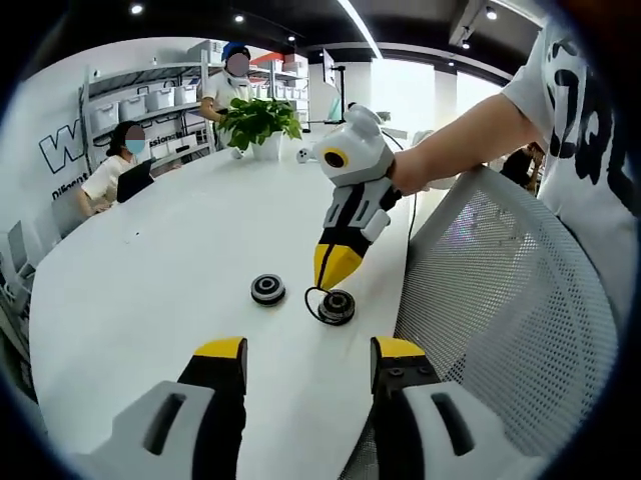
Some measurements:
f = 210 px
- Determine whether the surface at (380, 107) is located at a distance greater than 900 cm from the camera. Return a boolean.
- False
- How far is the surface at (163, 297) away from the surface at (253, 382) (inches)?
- Just about 7.8 in.
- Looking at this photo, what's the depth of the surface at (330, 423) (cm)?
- Somewhere near 13.8 cm.
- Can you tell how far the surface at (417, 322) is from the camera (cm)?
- Looks like 23.5 cm.
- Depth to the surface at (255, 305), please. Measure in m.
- Its depth is about 0.254 m.
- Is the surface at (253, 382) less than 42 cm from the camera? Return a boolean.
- True
